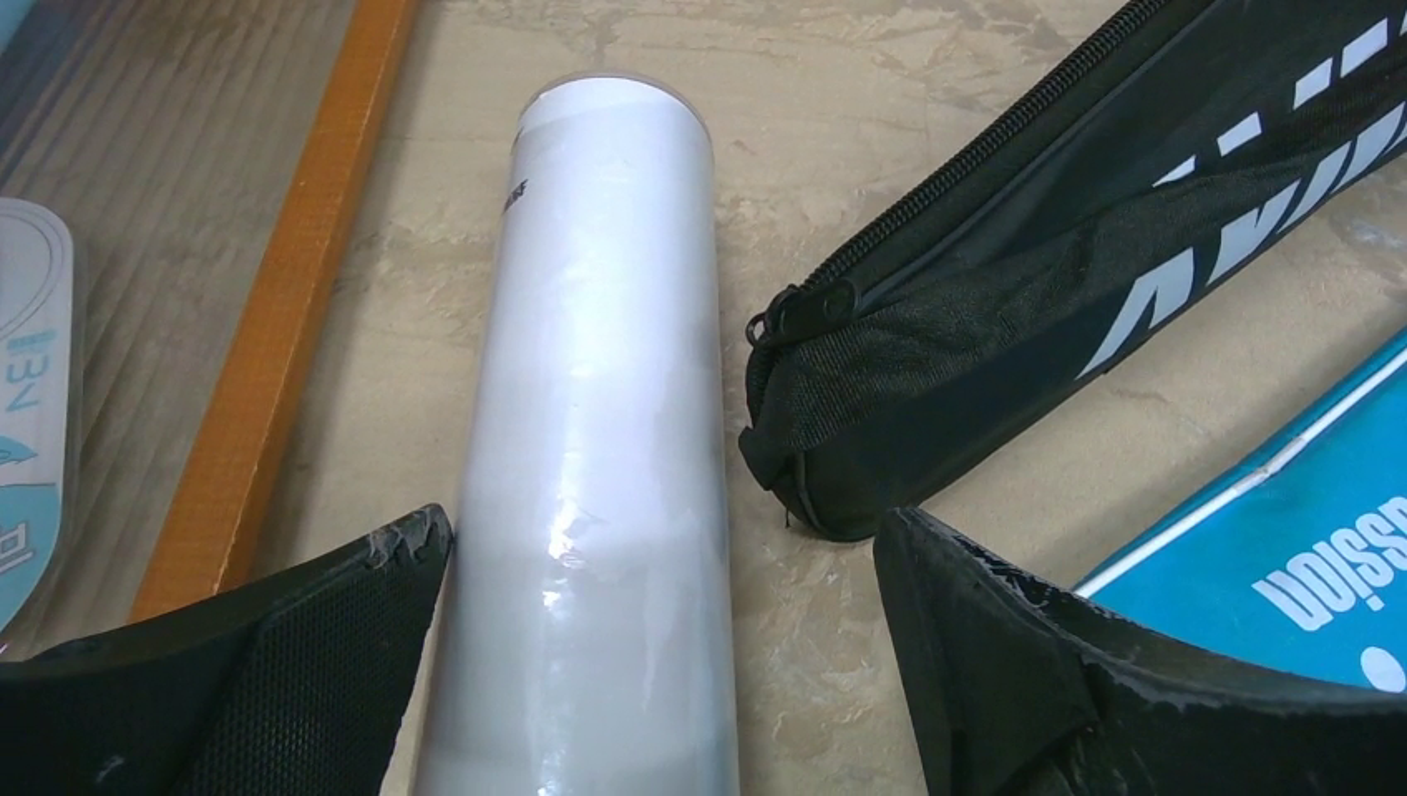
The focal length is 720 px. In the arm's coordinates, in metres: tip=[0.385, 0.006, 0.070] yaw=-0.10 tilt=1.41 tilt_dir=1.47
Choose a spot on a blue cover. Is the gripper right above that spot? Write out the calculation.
Blue cover: pixel (1258, 576)
Spot straight below the gripper: (676, 525)
Error right in the image: about 0.145 m
Error up in the image: about 0.000 m
Image right, in the arm's axes = (cos(yaw), sin(yaw)) = (cos(-0.10), sin(-0.10)) = (0.995, -0.100)
Image up, in the arm's axes = (-sin(yaw), cos(yaw)) = (0.100, 0.995)
Move = error right * image right + error up * image up = 0.145 * (0.995, -0.100) + 0.000 * (0.100, 0.995) = (0.144, -0.014) m
Goal = tip + move = (0.385, 0.006) + (0.144, -0.014) = (0.529, -0.008) m
Length of the move = sqrt(0.144^2 + (-0.014)^2) = 0.145 m
Lined up (within 0.02 m)? 0.145 >= 0.02, so no
